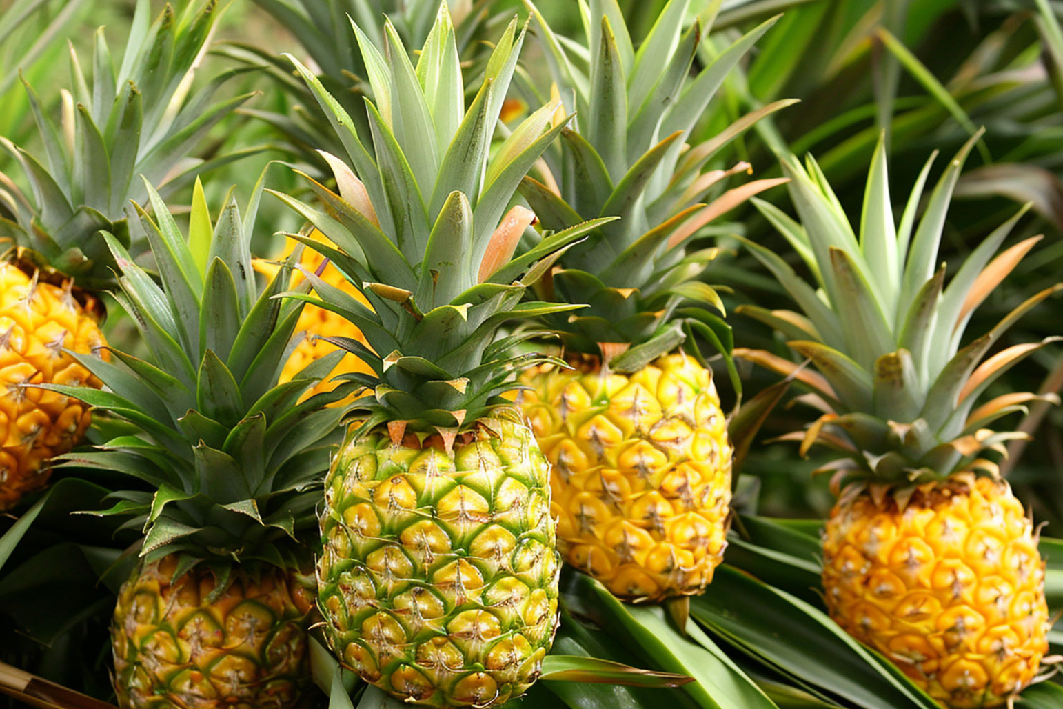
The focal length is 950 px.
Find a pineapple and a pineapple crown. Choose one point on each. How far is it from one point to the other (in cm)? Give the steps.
Pineapple: pixel (29, 296), depth ≈ 52.1 cm
Pineapple crown: pixel (432, 231), depth ≈ 41.0 cm
Gap in the image plane ≈ 22.3 cm
Depth gap = 52.1 - 41.0 = 11.1 cm
Straight-line distance = √(gap in the image plane² + depth gap²) = √(22.3² + 11.1²) = 24.9 cm
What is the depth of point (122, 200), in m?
0.550
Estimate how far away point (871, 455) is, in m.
0.552
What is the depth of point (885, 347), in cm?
54.6
